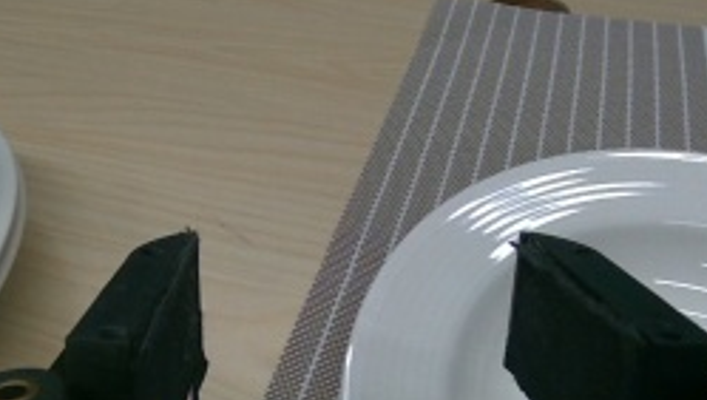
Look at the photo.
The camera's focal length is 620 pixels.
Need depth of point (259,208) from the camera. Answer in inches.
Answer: Around 10.9 in.
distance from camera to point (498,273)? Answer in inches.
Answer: Around 8.4 in.
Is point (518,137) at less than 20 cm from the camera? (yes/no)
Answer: No.
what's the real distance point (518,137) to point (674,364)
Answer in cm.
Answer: Around 24.7 cm.
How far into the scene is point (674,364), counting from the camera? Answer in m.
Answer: Around 0.069 m.
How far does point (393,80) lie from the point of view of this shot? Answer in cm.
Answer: Around 34.6 cm.
